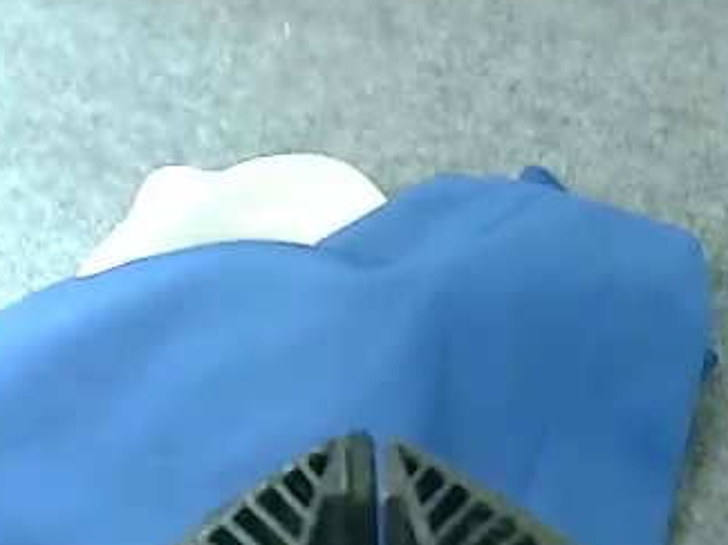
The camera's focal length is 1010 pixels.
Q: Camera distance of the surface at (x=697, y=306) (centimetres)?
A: ~31.4 centimetres
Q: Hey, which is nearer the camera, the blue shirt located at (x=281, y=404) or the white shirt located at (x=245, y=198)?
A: the blue shirt
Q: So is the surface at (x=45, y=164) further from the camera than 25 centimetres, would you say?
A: yes
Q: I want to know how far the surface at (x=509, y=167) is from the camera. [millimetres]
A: ~437 millimetres
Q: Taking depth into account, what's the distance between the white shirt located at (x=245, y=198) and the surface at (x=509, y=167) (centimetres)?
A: ~12.0 centimetres
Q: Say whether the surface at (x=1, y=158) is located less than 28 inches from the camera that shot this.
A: yes
